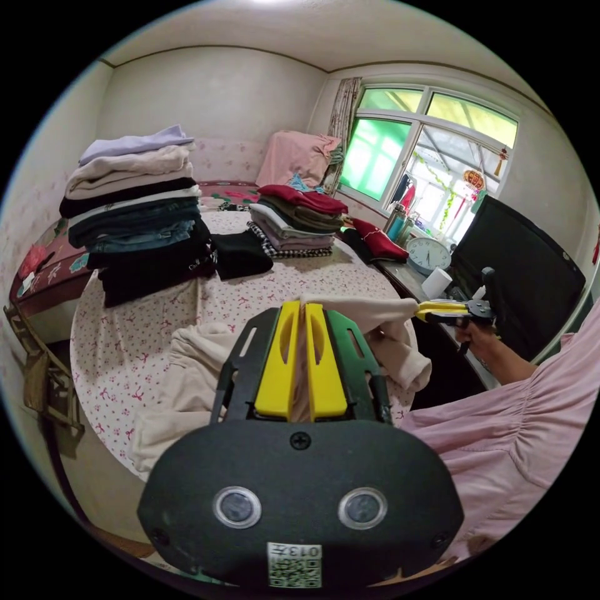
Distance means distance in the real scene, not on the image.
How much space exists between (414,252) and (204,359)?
142.3 cm

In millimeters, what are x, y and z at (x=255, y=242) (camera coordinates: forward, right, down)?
(723, -200, -274)

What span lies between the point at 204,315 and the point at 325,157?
2273 mm

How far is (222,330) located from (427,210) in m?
5.281

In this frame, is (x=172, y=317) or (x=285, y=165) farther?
(x=285, y=165)

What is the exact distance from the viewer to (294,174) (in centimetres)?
185.7

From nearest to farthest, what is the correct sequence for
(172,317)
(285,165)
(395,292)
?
1. (172,317)
2. (395,292)
3. (285,165)

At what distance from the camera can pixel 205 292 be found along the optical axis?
52.2 cm

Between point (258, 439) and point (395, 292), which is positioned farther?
point (395, 292)

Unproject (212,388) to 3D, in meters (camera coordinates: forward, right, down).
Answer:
(0.337, -0.199, 0.184)

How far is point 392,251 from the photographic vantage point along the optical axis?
937mm

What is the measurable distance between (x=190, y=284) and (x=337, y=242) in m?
0.907

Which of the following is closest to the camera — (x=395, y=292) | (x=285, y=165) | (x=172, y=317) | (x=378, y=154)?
(x=172, y=317)

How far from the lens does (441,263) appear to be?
1016 millimetres

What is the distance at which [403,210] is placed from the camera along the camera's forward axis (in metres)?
1.210

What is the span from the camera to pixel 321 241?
850 millimetres

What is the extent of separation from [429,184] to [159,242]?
17.981ft

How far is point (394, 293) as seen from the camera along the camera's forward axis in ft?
2.730

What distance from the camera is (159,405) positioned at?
263mm

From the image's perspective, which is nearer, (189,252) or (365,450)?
(365,450)

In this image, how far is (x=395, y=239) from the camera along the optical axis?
4.401 ft

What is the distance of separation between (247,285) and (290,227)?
0.302 m

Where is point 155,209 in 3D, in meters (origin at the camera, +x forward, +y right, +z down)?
(0.315, -0.375, -0.247)
